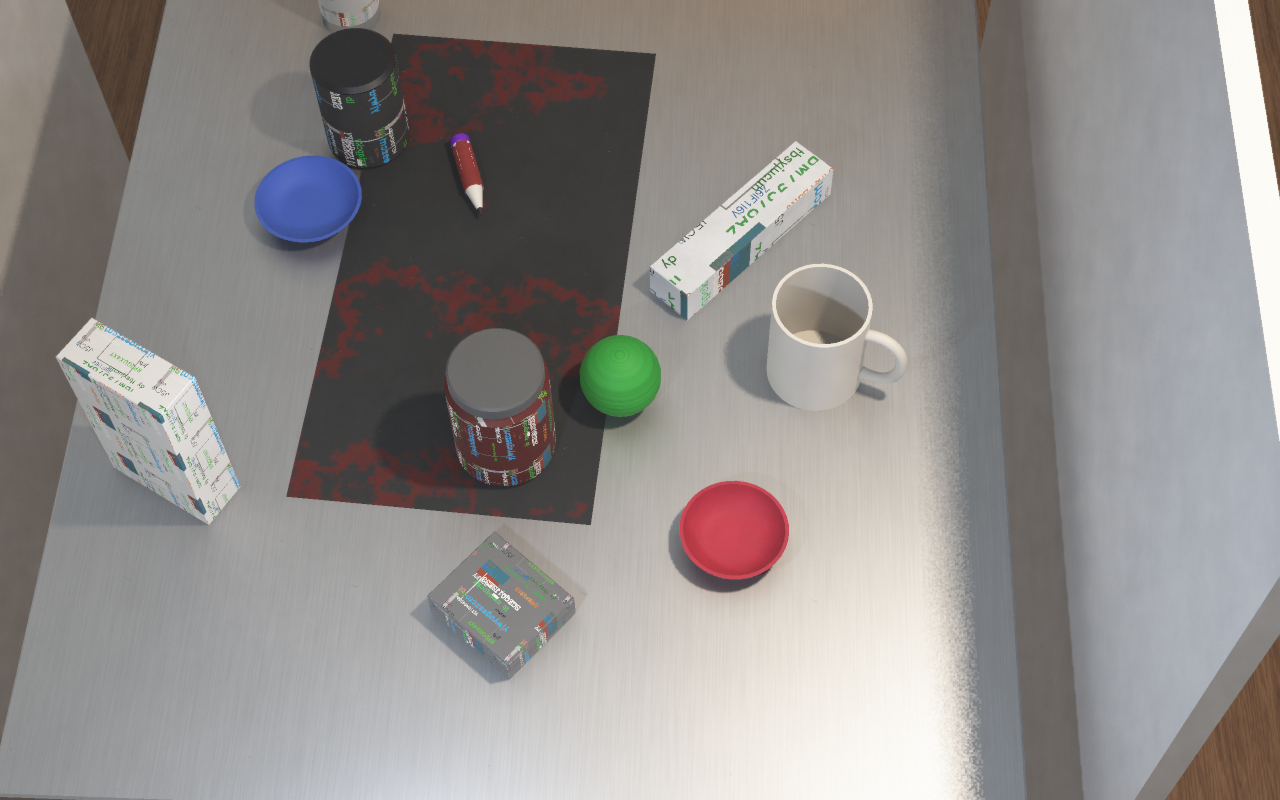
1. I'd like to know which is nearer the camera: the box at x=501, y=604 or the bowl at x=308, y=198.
That would be the box.
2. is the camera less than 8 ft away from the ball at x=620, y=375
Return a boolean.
true
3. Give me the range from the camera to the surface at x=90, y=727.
About 4.7 ft.
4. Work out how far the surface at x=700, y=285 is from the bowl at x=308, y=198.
About 1.2 ft apart.
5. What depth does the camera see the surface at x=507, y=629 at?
About 4.7 ft.
